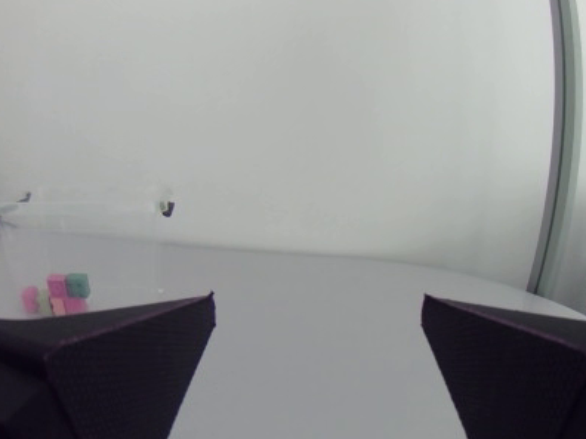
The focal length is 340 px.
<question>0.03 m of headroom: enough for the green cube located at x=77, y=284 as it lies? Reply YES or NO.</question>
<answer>NO</answer>
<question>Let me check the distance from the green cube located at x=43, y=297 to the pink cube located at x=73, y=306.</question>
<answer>Around 0.05 m, point to point.</answer>
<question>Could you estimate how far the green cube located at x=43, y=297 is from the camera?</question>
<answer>0.35 m from the camera.</answer>
